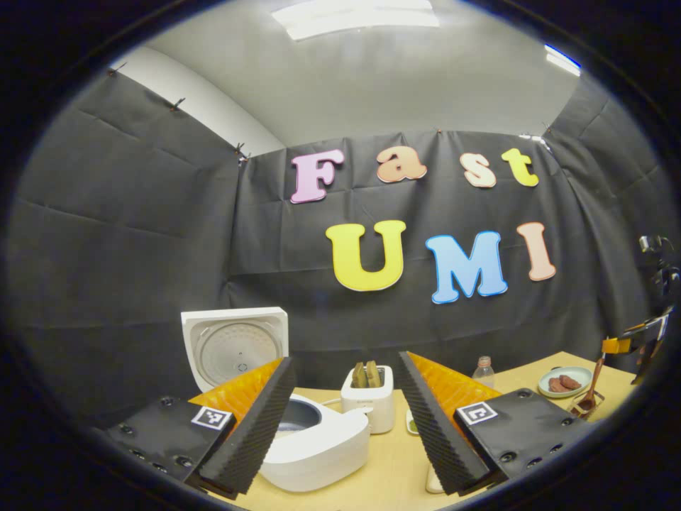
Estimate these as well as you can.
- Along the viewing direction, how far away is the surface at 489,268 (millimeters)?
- 789 mm
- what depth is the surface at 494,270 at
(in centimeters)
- 78.0 cm
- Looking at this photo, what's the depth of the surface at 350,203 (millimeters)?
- 1032 mm
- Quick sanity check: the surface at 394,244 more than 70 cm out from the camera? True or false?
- true
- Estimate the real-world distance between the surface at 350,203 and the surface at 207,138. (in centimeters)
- 97.2 cm
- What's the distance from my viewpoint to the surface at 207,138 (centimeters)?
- 99.6 cm
